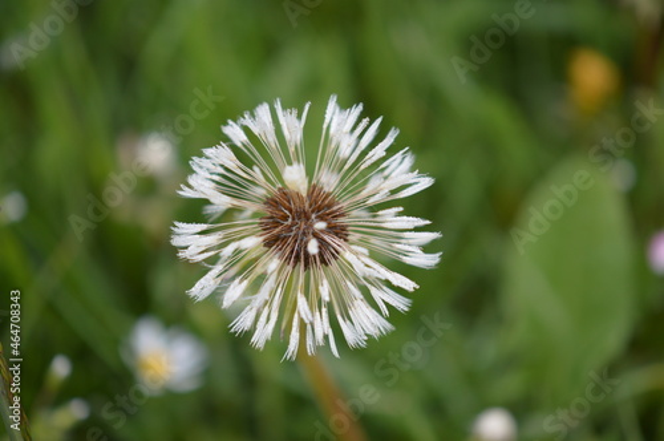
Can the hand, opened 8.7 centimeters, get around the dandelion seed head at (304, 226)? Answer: yes
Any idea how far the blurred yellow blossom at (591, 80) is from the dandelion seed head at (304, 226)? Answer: 17.1 centimeters
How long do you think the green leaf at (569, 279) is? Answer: 5.3 centimeters
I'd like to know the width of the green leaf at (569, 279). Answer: 2.8 centimeters
